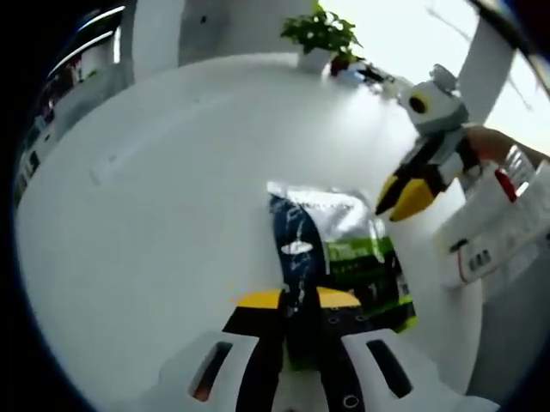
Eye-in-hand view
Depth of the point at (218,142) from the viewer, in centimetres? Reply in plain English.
In this image, the depth of the point at (218,142) is roughly 20.7cm.
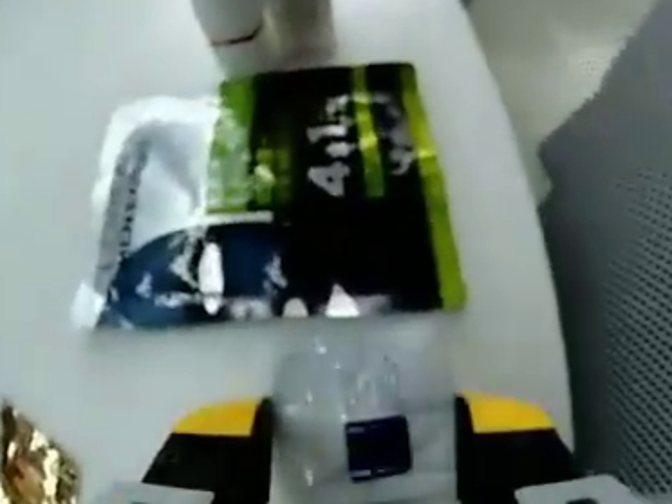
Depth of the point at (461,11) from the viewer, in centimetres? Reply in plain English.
In this image, the depth of the point at (461,11) is roughly 18.7cm.
